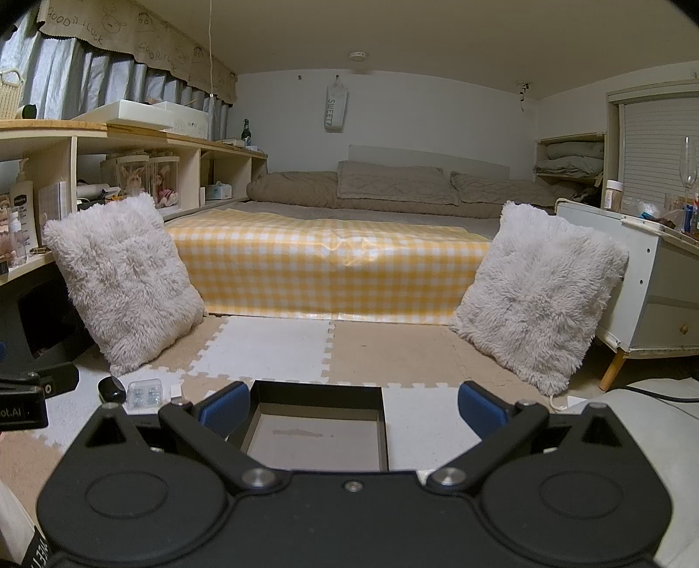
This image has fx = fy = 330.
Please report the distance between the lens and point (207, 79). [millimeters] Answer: That's 1446 millimeters.
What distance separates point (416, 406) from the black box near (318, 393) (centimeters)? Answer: ~18.1 centimeters
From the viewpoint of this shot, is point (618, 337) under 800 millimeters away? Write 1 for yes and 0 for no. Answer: 1
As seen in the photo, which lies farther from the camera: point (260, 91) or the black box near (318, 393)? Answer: Point (260, 91) is further away.
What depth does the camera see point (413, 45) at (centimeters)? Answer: That's 140.3 centimeters.
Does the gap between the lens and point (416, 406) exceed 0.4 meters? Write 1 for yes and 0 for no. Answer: 1
